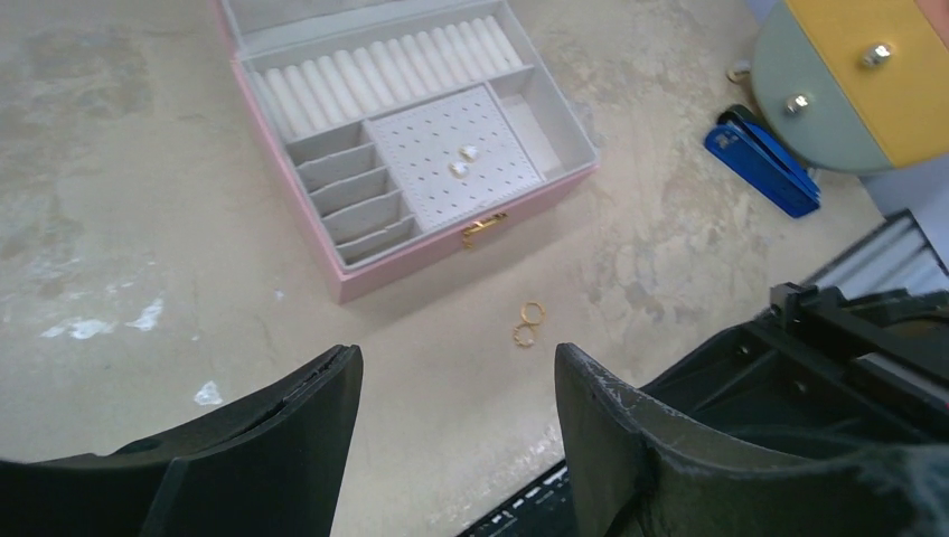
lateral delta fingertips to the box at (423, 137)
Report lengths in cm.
Left by 4 cm.
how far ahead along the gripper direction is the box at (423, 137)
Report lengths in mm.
Approx. 235 mm.
